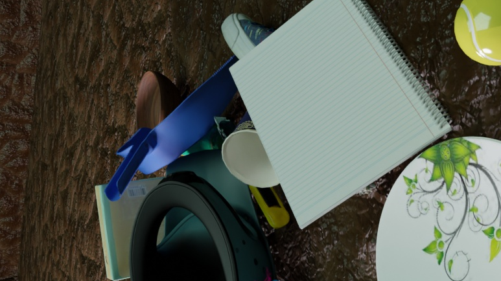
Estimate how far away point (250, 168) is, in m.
0.78
